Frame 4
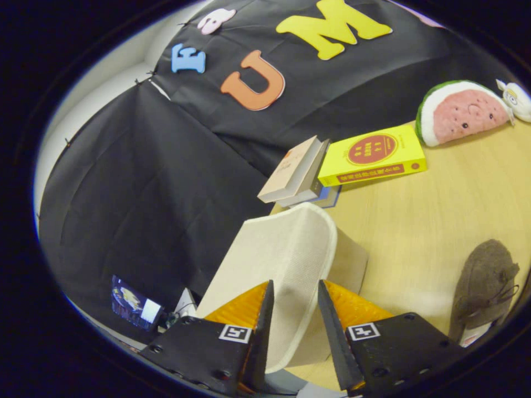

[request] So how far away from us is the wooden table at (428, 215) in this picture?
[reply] 19.8 cm from the camera.
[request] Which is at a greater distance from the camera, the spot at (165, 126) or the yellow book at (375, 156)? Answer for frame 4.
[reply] The spot at (165, 126) lies farther out.
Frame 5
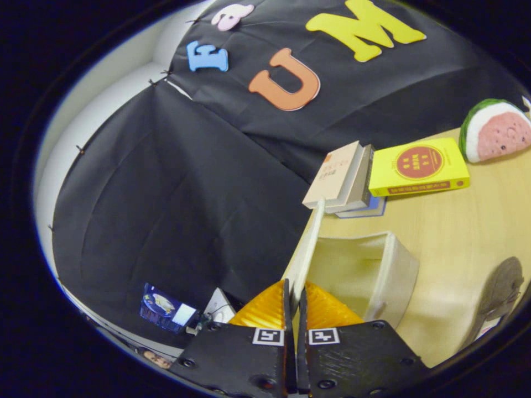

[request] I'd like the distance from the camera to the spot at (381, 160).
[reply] Estimated at 42.3 cm.
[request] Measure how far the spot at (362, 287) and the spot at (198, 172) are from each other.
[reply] My estimate is 105.2 cm.
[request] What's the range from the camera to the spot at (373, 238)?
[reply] Close to 21.9 cm.
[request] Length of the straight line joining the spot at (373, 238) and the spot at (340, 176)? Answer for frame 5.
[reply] Around 31.9 cm.
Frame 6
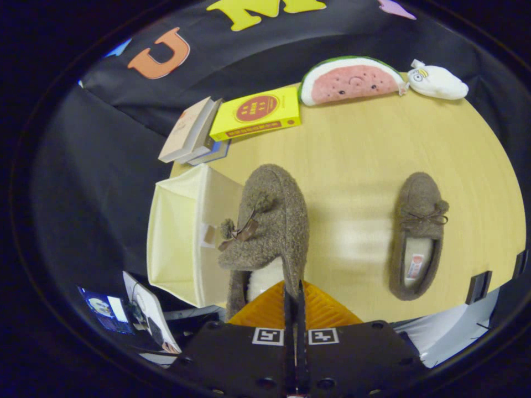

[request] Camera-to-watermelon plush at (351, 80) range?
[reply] 30.4 cm, roughly.
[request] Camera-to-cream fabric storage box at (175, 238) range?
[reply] Depth: 40.6 cm.
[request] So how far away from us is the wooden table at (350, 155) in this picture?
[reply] Approximately 33.5 cm.
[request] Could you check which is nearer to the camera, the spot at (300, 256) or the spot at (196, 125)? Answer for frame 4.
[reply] The spot at (300, 256) is nearer the lens.
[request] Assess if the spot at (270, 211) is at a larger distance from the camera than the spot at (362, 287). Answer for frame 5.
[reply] yes
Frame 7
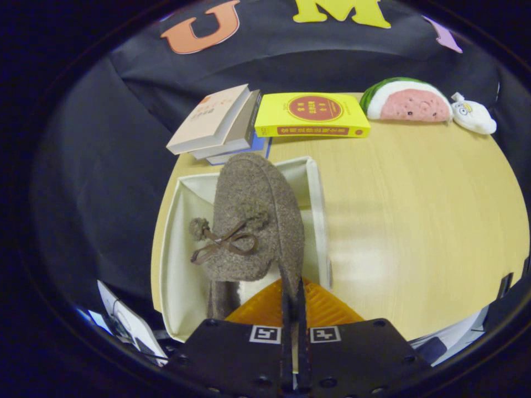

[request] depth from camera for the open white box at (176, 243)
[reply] The depth is 22.2 cm.
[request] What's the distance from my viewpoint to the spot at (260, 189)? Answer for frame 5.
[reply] 108.6 cm, roughly.
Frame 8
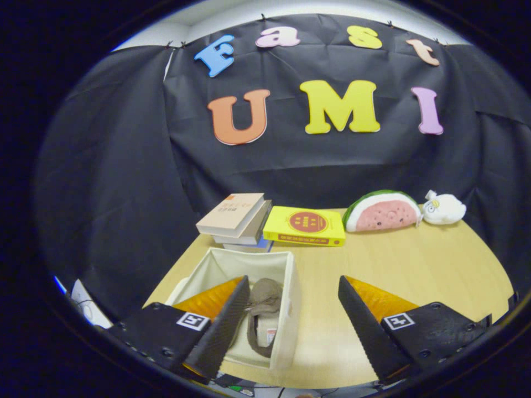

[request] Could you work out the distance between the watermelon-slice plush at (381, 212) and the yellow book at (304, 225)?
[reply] Looks like 26.7 cm.
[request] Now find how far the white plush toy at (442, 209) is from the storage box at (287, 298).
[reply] approx 66.1 cm
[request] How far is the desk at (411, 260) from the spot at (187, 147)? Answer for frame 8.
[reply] 120.0 cm
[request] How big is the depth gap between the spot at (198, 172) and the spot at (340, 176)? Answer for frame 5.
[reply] The gap is 54.9 cm.
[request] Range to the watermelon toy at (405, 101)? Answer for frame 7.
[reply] It's 26.9 cm away.
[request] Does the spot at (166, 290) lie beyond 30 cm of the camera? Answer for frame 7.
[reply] no
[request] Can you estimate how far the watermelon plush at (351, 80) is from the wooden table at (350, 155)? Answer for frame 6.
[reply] I'd say 23.7 cm.
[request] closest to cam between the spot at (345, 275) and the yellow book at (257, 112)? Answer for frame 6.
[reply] The spot at (345, 275) is nearer the lens.
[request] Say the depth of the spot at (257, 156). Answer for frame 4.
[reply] The camera is 105.2 cm from the spot at (257, 156).
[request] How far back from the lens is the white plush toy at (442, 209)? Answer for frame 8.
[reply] 40.6 cm.
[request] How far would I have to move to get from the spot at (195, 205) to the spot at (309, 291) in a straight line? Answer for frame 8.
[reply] Around 95.3 cm, point to point.
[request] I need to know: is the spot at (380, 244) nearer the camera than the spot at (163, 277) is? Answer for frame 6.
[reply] yes
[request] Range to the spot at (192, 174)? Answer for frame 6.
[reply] About 31.3 cm from the camera.
